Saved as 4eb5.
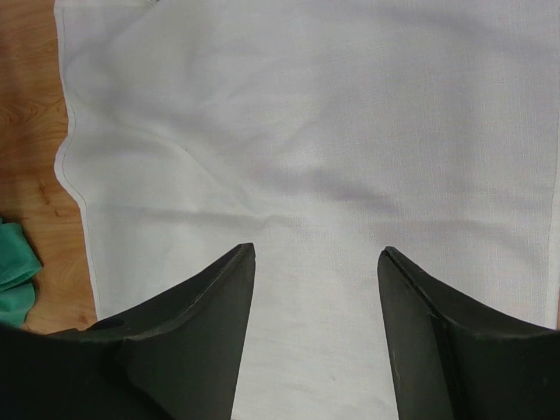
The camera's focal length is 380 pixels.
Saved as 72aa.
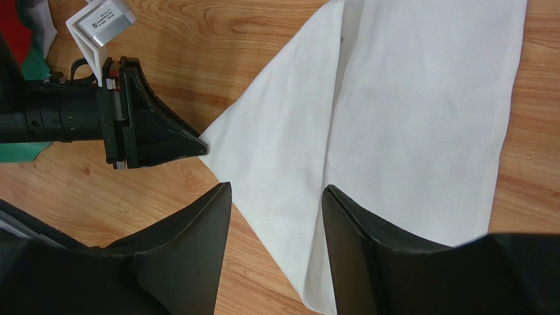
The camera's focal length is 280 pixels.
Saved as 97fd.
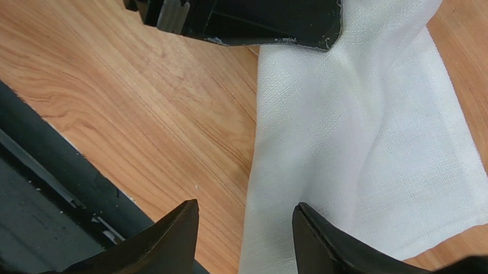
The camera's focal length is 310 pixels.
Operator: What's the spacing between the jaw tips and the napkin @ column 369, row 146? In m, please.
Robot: 0.084 m.
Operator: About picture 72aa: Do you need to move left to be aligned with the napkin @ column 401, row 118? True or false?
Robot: False.
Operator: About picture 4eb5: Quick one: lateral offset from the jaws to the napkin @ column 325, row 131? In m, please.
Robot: 0.007 m right.
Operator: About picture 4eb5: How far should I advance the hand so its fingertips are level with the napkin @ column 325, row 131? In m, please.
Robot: 0.161 m.
